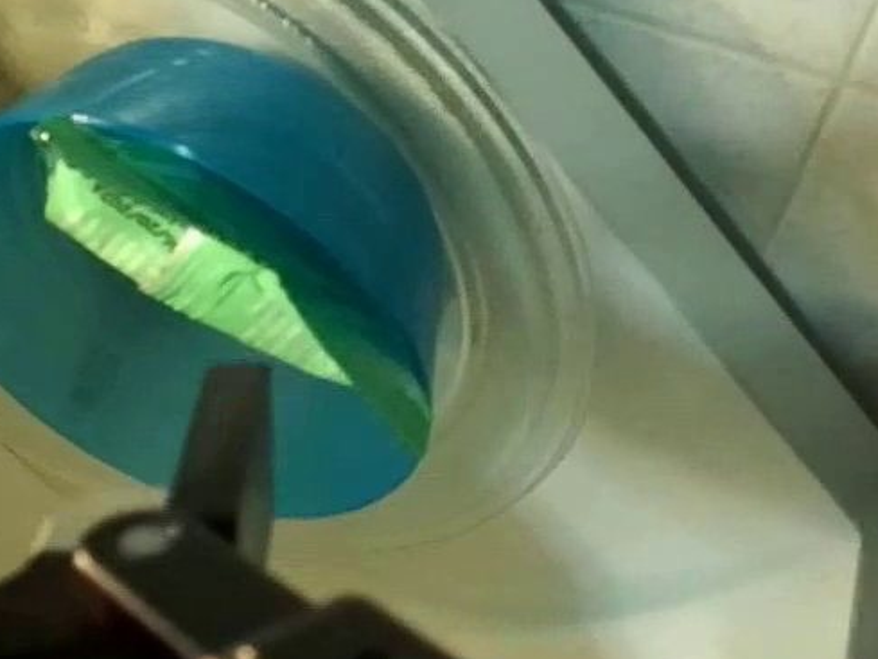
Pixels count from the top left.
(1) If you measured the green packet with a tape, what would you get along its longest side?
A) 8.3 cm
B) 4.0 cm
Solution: A
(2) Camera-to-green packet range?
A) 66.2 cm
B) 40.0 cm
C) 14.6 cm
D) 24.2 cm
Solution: D
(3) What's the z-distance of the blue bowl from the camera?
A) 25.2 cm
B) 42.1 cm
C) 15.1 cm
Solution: A
